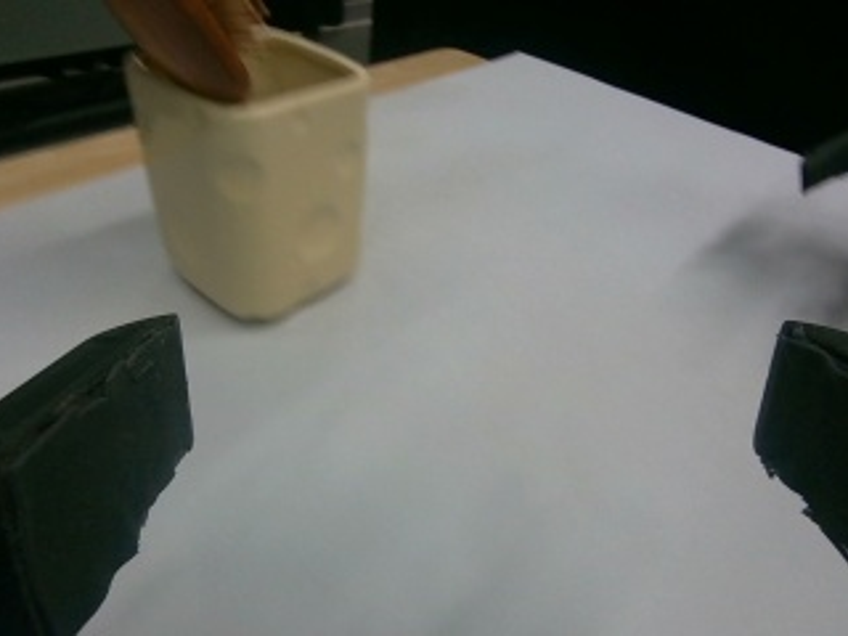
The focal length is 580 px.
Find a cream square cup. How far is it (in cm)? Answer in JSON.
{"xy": [255, 162], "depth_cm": 22.1}
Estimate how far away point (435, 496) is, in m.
0.225
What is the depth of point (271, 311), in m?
0.276
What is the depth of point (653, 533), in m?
0.224
